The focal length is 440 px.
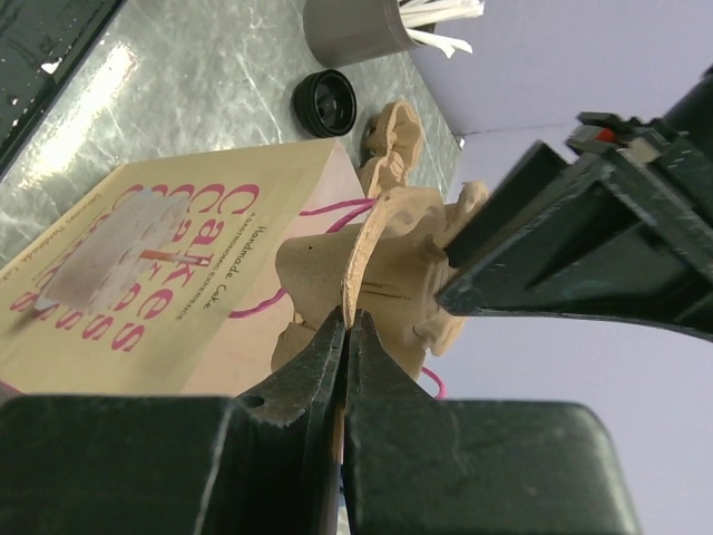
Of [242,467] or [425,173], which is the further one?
[425,173]

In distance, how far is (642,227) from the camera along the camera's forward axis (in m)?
0.15

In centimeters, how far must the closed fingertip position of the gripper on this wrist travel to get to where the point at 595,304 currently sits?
9.4

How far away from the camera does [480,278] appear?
0.17 m

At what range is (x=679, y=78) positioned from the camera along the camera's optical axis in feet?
2.50

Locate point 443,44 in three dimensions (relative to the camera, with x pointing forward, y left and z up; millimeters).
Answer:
(579, -105, 294)

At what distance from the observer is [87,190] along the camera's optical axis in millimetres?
411

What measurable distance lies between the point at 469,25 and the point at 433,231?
0.73m

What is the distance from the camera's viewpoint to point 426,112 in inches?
35.89

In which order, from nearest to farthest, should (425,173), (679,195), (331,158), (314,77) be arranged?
(679,195) < (331,158) < (314,77) < (425,173)

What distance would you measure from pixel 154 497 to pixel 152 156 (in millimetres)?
495

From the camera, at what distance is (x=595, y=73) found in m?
0.80

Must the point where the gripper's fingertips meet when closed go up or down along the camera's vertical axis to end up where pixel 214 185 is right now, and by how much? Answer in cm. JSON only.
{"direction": "up", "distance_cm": 7.5}

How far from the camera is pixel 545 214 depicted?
0.16m

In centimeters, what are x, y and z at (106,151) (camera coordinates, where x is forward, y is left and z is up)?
(42.2, 25.1, 11.1)

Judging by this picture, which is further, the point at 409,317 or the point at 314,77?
the point at 314,77

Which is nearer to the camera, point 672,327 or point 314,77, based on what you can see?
point 672,327

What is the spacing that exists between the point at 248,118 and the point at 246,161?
0.27 meters

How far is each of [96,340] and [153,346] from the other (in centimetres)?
5.1

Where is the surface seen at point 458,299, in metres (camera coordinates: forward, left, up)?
(0.180, -0.038, -0.014)

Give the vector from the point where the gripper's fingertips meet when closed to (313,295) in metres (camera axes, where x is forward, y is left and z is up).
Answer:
(0.031, 0.016, 0.006)

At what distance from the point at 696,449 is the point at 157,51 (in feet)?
2.78

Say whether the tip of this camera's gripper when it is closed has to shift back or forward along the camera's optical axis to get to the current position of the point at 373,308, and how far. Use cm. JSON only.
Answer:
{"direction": "forward", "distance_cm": 6.5}

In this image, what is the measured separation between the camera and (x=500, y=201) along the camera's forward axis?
0.724 feet

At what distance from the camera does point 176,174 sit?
35.2cm

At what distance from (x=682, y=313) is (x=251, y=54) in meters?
0.55

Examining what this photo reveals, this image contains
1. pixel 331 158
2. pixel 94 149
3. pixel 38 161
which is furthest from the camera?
pixel 94 149
